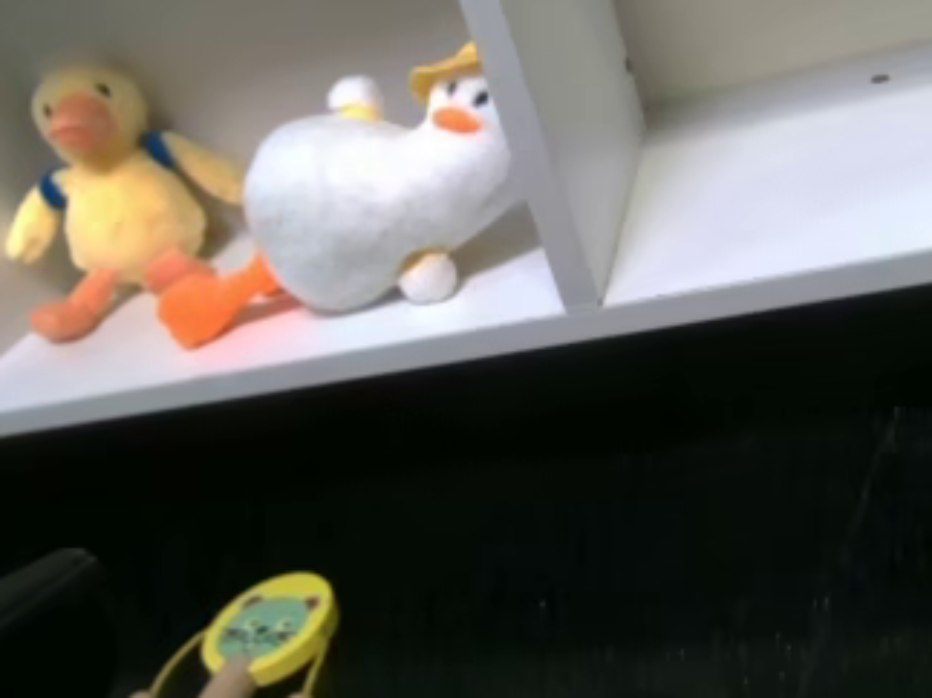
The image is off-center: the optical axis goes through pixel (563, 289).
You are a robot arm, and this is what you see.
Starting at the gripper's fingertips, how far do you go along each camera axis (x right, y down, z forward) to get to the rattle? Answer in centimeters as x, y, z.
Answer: -10.7, 9.4, 24.4
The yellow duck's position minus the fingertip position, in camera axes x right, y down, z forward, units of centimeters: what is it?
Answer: -20.5, -6.1, 35.3
